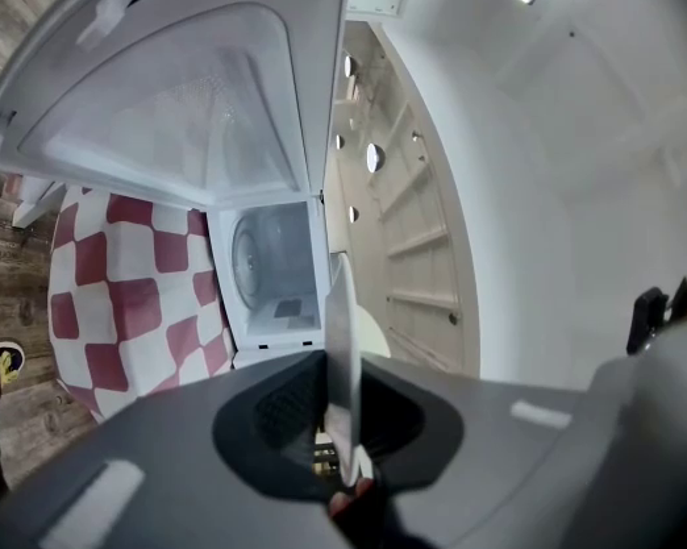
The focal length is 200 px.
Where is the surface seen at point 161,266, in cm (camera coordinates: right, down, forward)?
(-27.1, -0.5, 22.8)

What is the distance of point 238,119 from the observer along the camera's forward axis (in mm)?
101

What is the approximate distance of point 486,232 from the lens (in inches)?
56.96

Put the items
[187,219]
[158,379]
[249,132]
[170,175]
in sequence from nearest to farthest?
[249,132] < [170,175] < [158,379] < [187,219]

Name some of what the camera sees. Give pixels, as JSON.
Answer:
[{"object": "plate", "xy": [340, 325]}]

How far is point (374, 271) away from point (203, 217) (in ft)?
18.343

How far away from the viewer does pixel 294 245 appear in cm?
64.1

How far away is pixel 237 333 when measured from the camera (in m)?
0.416

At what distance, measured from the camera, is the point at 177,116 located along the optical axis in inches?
3.00

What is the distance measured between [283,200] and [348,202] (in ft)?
17.669

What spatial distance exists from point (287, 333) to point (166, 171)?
0.382 m

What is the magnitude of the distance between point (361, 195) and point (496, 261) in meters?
4.532

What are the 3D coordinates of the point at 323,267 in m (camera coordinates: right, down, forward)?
(-0.041, -0.013, 0.403)

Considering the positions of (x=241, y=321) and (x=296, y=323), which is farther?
(x=296, y=323)

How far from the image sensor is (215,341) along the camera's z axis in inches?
14.21

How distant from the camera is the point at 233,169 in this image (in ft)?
0.621

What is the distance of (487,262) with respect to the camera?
1444mm

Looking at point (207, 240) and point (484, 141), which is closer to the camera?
point (207, 240)
